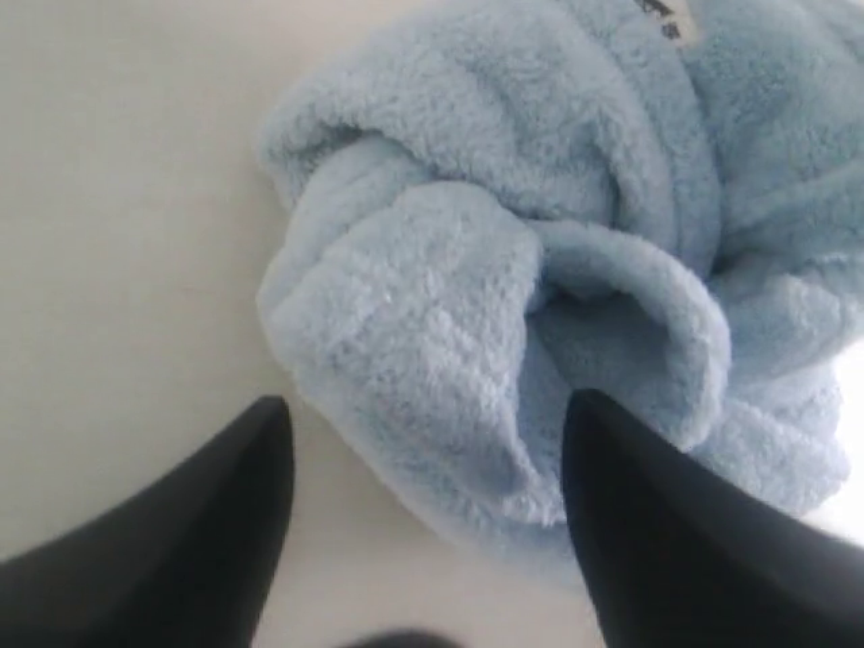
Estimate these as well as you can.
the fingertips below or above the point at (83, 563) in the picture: above
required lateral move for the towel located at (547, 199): right
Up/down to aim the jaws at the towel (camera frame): up
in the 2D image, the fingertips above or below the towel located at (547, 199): below
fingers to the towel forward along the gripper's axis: 0.054 m
